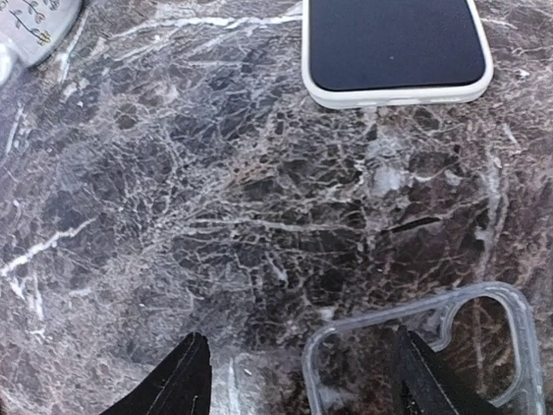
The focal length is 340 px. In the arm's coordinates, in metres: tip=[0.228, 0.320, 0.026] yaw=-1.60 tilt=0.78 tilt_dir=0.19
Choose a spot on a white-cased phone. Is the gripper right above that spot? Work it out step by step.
White-cased phone: pixel (393, 17)
Going straight down, the gripper lands at: (311, 342)
Offset right in the image ≈ 0.039 m
Offset up in the image ≈ 0.122 m
Image right, in the arm's axes = (cos(yaw), sin(yaw)) = (cos(-1.60), sin(-1.60)) = (-0.029, -1.000)
Image up, in the arm's axes = (-sin(yaw), cos(yaw)) = (1.000, -0.029)
Move = offset right × image right + offset up × image up = 0.039 × (-0.029, -1.000) + 0.122 × (1.000, -0.029) = (0.121, -0.043) m
New position = tip + move = (0.228, 0.320) + (0.121, -0.043) = (0.349, 0.277) m
Distance to move = √(0.121² + (-0.043)²) = 0.128 m
Lined up (within 0.02 m)? 0.128 ≥ 0.02, so no
